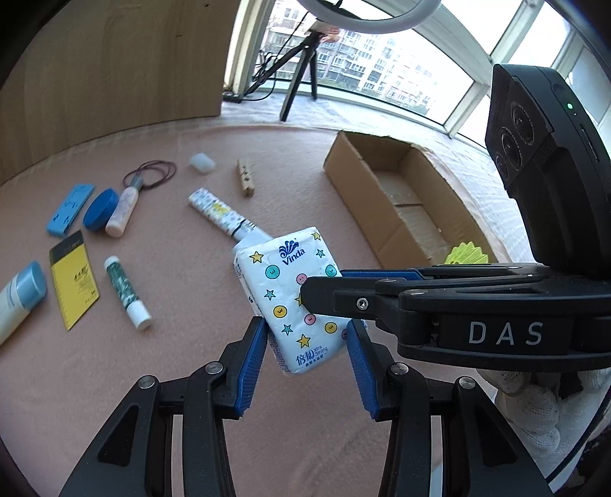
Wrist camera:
Is point column 317, row 443 more than 25 centimetres from where the picture was taken? Yes or no? no
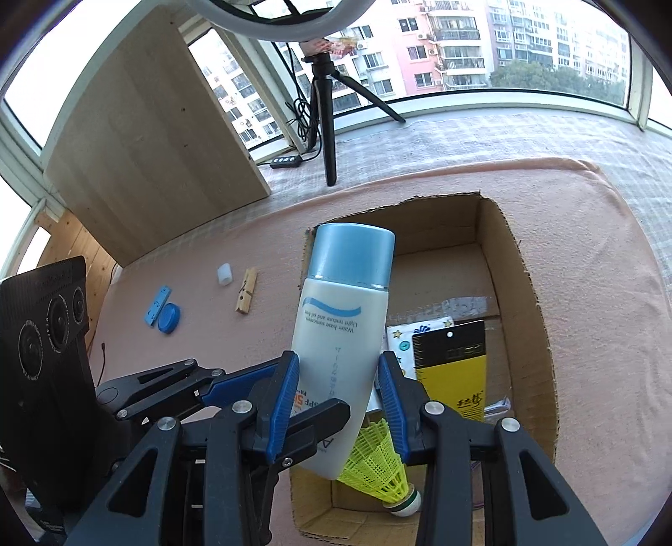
Is point column 205, row 392 more than 30 centimetres from where the picture was taken? Yes or no? no
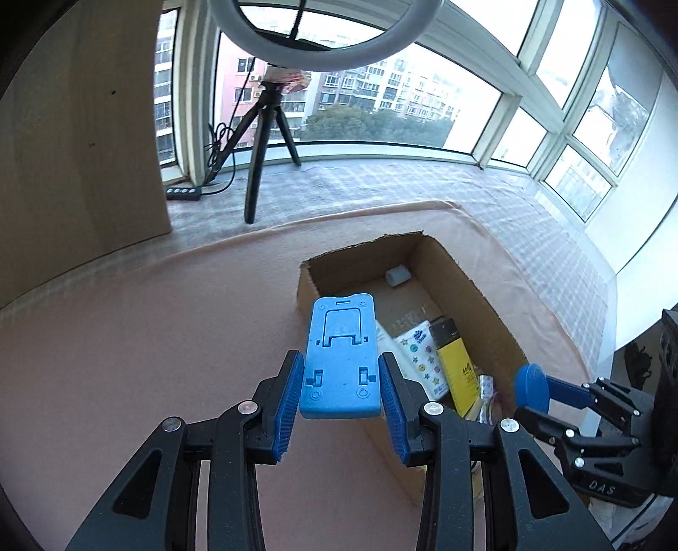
Is point column 508, row 219 more than 130 centimetres from where the picture was taken? Yes or no? no
